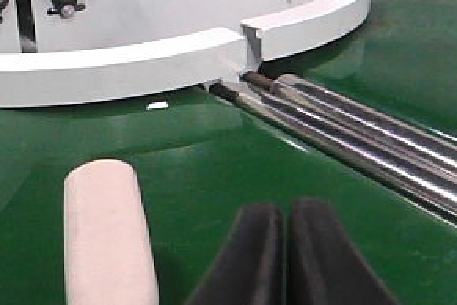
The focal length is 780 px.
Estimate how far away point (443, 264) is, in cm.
43.2
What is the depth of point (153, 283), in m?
0.33
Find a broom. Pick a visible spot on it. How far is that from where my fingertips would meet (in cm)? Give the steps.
Where the fingertips would meet: at (277, 258), depth ~ 12.0 cm
Broom: at (110, 263), depth ~ 33.3 cm
Ahead = object depth - fingertip depth = 33.3 - 12.0 = 21.3 cm
Right of the fingertips ~ -7.1 cm
Down from the fingertips ~ 5.5 cm
Total distance = sqrt(ahead**2 + right**2 + down**2) = sqrt(21.3**2 + (-7.1)**2 + 5.5**2) = 23.1 cm
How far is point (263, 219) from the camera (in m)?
0.12
